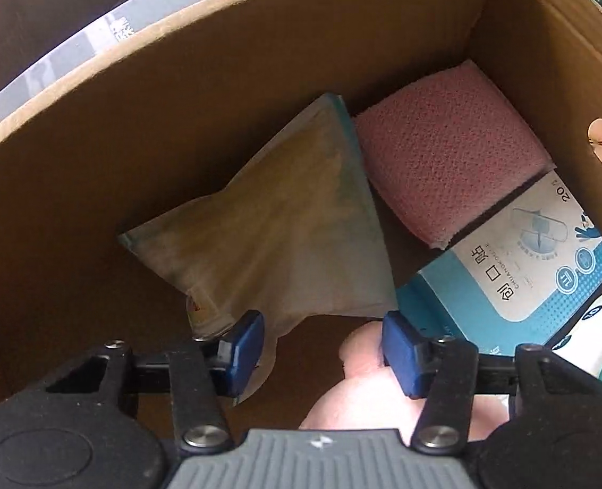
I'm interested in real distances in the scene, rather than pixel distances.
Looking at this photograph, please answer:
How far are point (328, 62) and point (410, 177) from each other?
0.070 meters

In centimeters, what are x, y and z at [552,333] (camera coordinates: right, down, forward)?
(12.5, 4.6, 16.7)

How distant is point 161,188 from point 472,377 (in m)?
0.137

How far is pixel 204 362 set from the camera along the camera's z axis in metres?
0.084

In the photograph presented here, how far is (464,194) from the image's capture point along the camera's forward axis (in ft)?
0.600

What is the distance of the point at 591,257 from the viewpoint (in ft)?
0.583

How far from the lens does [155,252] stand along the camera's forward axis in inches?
6.51

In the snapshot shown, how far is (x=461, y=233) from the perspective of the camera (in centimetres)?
18.4

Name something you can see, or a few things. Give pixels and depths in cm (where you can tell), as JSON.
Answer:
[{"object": "blue plaster box", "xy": [513, 275], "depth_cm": 17.6}, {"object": "pale pouch", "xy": [274, 233], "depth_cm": 16.8}, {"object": "open cardboard carton", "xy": [210, 62], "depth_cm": 11.4}, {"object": "pink plush doll", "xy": [359, 360]}]

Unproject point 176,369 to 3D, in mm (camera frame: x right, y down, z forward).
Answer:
(-27, 27, 80)

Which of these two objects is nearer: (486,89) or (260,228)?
(260,228)

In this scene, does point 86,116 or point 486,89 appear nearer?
point 86,116

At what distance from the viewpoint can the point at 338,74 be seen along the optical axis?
0.524 ft

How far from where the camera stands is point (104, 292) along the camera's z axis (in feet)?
0.630

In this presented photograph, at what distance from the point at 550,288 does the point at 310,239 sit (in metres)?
0.125

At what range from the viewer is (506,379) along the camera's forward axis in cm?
7.6

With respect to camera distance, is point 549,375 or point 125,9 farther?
point 125,9

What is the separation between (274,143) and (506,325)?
137 mm
